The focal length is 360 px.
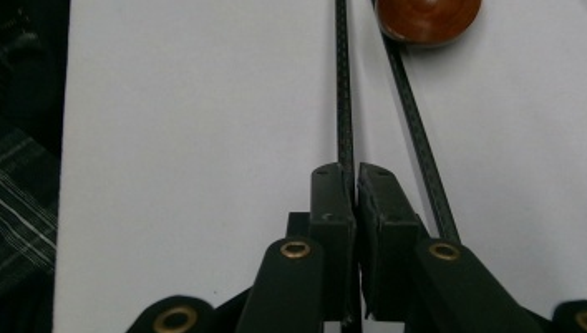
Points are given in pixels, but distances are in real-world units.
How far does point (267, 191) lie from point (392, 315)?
0.065 meters

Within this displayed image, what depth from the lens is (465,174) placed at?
0.411ft

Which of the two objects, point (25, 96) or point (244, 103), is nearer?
point (244, 103)

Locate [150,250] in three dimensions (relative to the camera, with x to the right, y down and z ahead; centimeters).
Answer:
(-4.7, 2.8, 12.2)

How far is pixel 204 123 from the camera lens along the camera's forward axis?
0.141 m

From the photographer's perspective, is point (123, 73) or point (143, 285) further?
point (123, 73)

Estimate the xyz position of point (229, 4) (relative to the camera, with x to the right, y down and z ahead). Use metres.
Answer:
(-0.029, -0.075, 0.167)

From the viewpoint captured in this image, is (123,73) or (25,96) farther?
(25,96)

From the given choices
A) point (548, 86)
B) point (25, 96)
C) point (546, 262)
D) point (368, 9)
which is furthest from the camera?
point (25, 96)

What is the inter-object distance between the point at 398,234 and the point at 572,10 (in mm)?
154

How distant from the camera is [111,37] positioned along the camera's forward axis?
0.164 meters

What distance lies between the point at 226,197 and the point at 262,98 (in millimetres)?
43

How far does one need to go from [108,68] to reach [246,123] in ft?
0.221

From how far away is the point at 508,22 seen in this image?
152 mm

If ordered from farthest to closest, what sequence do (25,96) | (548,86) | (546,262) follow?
(25,96) > (548,86) > (546,262)

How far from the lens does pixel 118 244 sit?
0.124 metres

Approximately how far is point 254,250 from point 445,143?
0.079m

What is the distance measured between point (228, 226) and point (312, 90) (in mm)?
62

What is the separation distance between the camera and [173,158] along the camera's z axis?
0.136 meters

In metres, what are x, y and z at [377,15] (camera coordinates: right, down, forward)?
(0.034, -0.061, 0.143)

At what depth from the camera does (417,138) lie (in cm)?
13.2

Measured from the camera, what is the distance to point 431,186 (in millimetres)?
124

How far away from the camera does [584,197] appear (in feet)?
0.387
